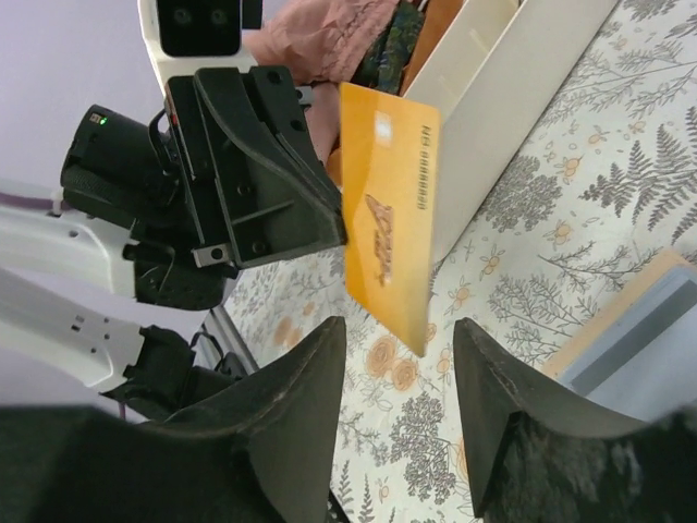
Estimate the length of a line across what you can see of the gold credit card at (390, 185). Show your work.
Actual span ≈ 8.3 cm
Endpoints: (390, 95), (390, 330)
Span in the image = 330 - 95 = 235 px
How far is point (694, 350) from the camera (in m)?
0.230
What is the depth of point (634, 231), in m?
0.297
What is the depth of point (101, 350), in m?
0.452
